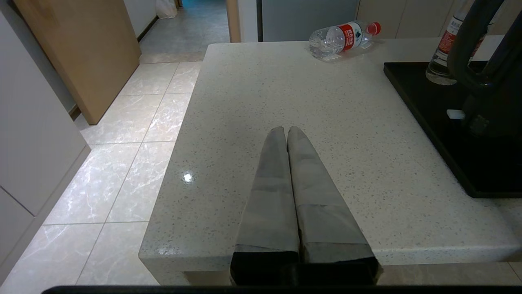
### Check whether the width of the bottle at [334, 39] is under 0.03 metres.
No.

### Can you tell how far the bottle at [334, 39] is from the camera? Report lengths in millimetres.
Approx. 654 millimetres.

